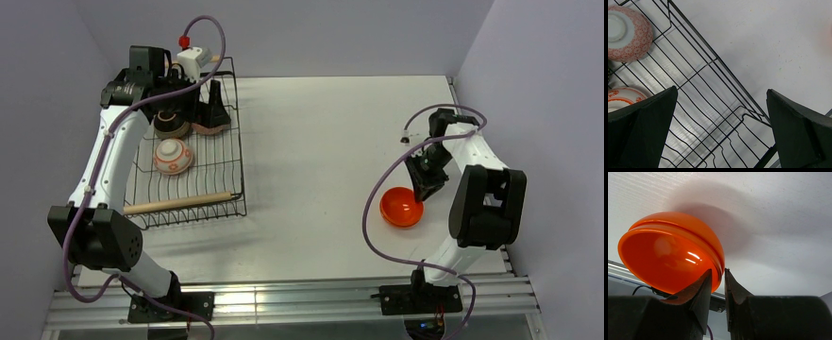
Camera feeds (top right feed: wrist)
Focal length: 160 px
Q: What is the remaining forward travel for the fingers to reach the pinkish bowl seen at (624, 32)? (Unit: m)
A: The pinkish bowl seen at (624, 32): 0.153m.
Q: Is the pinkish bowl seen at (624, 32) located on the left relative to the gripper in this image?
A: yep
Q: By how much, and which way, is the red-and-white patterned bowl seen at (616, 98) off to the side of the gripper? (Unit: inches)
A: About 8.1in to the left, I think.
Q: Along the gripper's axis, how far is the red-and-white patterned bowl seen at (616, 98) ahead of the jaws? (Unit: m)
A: About 0.065m, forward only.
